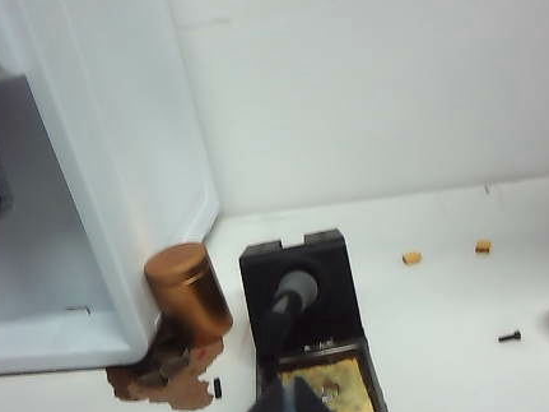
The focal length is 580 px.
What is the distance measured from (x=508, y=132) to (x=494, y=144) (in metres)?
0.016

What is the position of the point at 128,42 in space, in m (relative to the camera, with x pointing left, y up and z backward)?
(0.106, 0.117, -0.428)

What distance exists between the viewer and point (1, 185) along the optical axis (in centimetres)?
35.9

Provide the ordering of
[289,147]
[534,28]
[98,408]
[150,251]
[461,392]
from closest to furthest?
[461,392] < [98,408] < [150,251] < [534,28] < [289,147]

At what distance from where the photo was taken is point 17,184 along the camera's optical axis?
372mm

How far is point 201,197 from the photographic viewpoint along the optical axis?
53.4 centimetres

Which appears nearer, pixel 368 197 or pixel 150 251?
pixel 150 251

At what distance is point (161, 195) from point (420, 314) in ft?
0.697

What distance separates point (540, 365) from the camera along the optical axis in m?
0.319

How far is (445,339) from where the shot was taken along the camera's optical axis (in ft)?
1.156

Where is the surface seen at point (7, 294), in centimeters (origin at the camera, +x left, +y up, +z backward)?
(19.5, -6.4, -42.3)

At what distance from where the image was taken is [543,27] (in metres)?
0.499

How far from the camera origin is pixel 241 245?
536 mm

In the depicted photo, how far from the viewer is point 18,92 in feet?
1.142

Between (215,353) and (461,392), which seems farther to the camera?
(215,353)

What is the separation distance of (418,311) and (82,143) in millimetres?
240

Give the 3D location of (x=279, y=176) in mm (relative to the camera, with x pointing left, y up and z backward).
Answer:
(-5, 30, -595)

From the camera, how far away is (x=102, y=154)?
1.213 ft

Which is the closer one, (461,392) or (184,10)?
(461,392)

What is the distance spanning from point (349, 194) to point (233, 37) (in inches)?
7.44

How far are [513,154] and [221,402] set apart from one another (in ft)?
1.208

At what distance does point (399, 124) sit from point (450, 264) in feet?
0.570

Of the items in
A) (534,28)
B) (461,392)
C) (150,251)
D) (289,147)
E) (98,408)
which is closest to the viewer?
(461,392)
